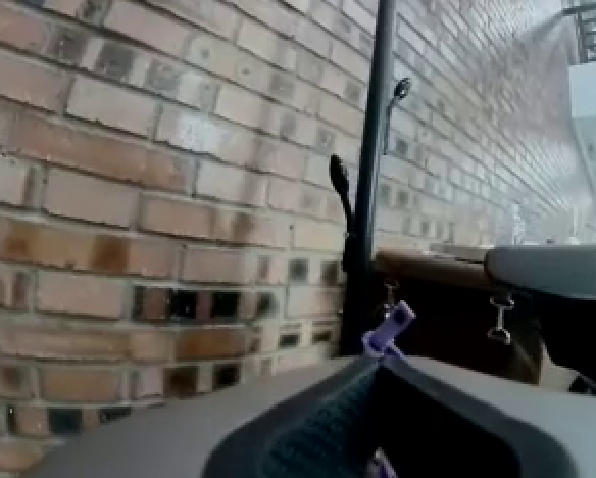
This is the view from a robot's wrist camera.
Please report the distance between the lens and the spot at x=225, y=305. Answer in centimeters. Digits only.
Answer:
50.2
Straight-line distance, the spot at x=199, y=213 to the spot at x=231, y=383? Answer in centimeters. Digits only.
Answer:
28.5
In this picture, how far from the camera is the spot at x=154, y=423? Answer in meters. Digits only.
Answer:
0.081
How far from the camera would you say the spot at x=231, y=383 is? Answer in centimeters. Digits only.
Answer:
51.9
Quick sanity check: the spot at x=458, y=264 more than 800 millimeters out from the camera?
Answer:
No
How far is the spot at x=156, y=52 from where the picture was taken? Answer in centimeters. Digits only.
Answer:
39.1
